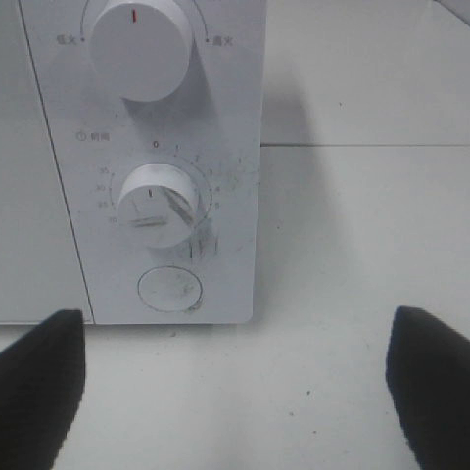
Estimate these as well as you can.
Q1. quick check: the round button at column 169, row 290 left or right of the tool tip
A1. My answer: left.

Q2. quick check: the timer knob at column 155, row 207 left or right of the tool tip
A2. My answer: left.

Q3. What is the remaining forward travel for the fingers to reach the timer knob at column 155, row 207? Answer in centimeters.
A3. About 11.0 centimeters, forward only.

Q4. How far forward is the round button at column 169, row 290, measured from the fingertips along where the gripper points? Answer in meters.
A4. Around 0.143 meters to go.

